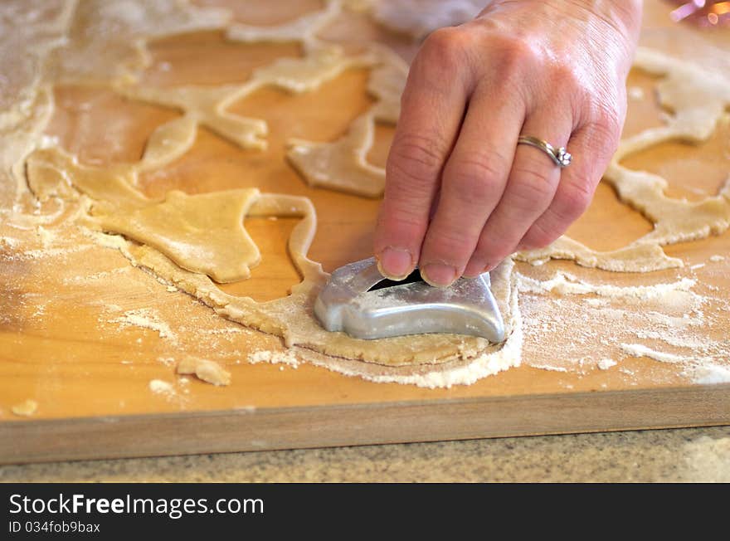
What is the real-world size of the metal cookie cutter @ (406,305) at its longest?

6.8 cm

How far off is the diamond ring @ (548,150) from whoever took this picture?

43.7 cm

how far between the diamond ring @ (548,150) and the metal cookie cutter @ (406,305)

7.6 cm

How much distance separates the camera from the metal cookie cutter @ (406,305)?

44.9 cm

